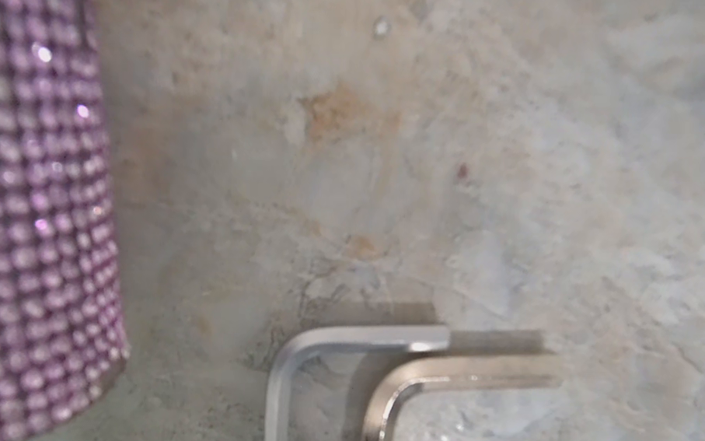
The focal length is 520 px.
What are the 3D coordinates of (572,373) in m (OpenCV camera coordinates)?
(0.036, 0.025, 0.090)

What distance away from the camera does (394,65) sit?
7.7 cm

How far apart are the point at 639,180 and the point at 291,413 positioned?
6.3 centimetres

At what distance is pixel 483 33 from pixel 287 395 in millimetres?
56

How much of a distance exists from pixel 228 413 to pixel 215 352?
0.034 ft

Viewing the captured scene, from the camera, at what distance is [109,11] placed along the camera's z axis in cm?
6.8

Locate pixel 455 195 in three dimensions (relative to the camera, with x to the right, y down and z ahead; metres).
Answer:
(0.014, -0.003, 0.082)

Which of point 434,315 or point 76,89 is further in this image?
point 434,315

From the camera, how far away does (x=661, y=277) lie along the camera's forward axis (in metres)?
0.091

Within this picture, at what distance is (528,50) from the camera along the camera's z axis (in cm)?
8.1

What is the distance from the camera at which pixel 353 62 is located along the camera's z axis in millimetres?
76

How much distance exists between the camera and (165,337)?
7.6cm

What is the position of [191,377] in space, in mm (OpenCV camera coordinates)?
(-26, 23, 77)

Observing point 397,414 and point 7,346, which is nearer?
point 7,346

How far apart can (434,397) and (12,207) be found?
6.8 cm

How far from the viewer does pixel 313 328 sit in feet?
0.262

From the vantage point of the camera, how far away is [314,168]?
0.252 feet

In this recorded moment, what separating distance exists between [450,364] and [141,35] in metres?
0.064

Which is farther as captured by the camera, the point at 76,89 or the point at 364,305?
the point at 364,305

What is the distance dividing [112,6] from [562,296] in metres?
0.076

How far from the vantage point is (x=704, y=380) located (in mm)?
96
